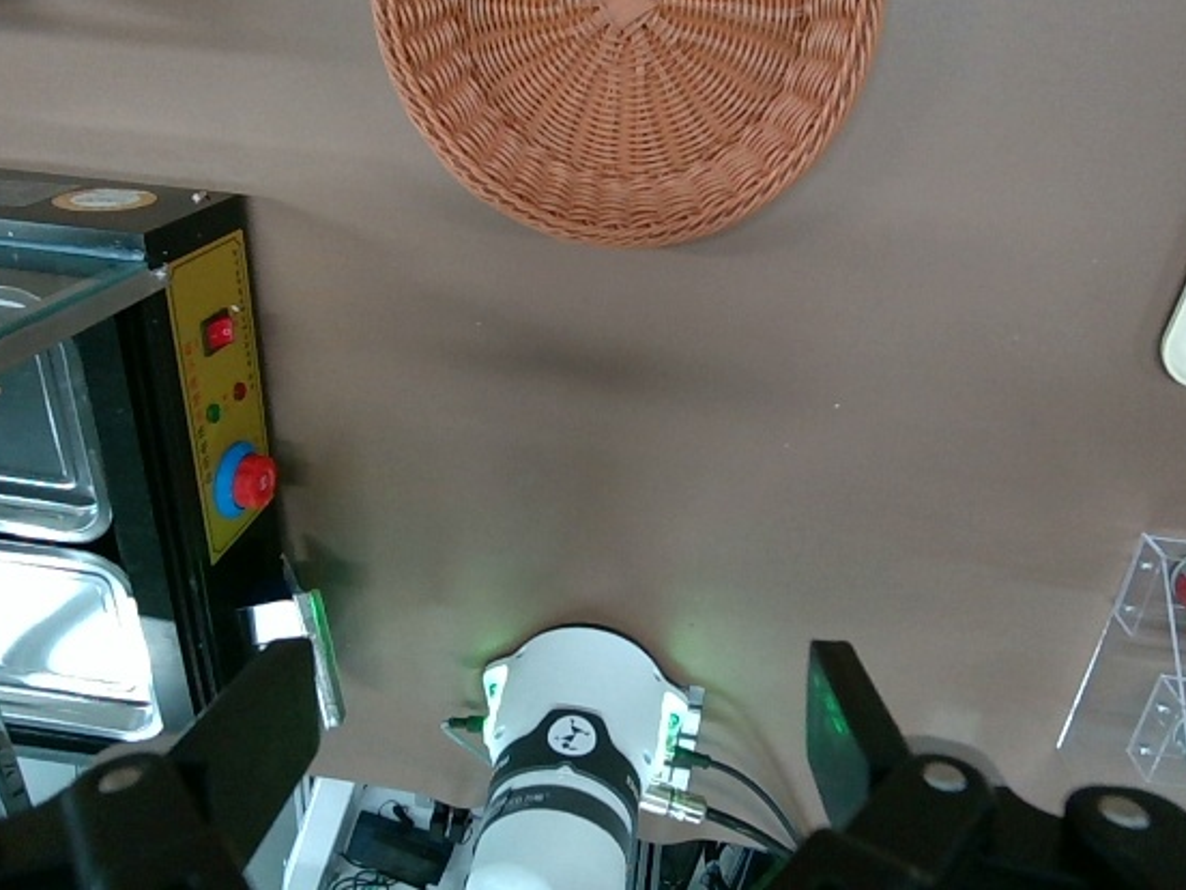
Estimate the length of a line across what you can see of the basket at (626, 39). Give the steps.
True size ≈ 28.7 cm
Edge pixels: (383, 52), (873, 52)
Apparent size = 873 - 383 = 490 px
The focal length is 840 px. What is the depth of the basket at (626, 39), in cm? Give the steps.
Depth = focal length * true size / apparent size = 840 * 28.7 / 490 = 49.2 cm
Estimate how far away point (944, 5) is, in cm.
50.6
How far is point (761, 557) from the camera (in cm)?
69.3
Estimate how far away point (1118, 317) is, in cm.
57.6
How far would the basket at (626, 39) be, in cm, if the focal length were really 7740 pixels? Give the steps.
Depth = focal length * true size / apparent size = 7740 * 28.7 / 490 = 453.3 cm
